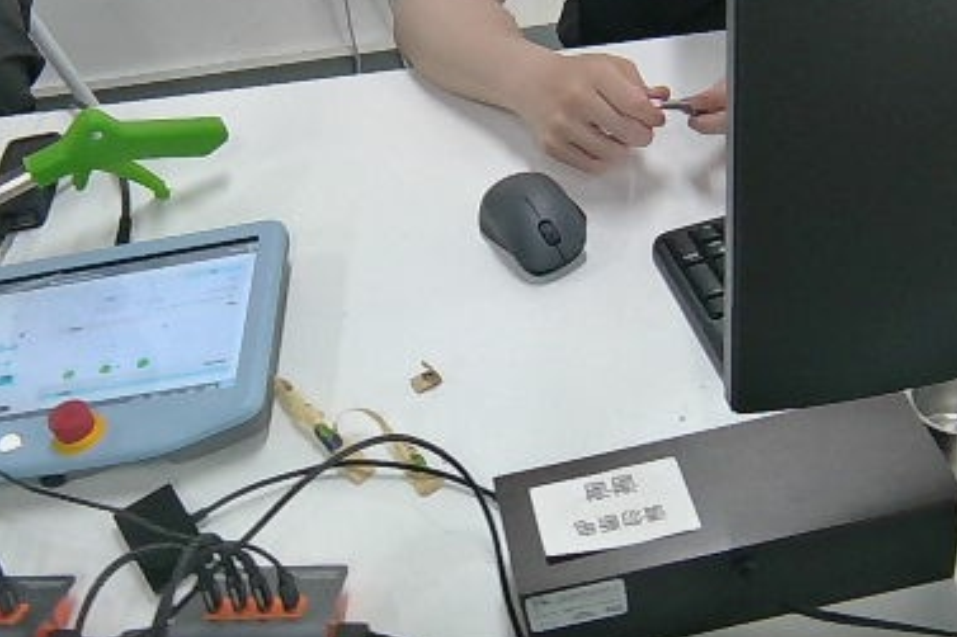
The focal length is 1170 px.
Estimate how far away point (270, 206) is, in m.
0.986
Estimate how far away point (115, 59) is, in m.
2.549
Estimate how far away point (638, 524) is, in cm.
59.7
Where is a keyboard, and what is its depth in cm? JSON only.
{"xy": [689, 252], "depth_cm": 81.9}
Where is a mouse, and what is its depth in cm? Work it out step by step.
Location: (531, 219)
Edges: (506, 250), (566, 191)
Size in pixels = √((566 - 506)² + (250 - 191)²) = 84 px
True size ≈ 6.2 cm
Depth = focal length · true size / size in pixels = 1170 · 6.2 / 84 = 86.4 cm
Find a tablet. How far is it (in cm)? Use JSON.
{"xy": [46, 371], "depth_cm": 84.0}
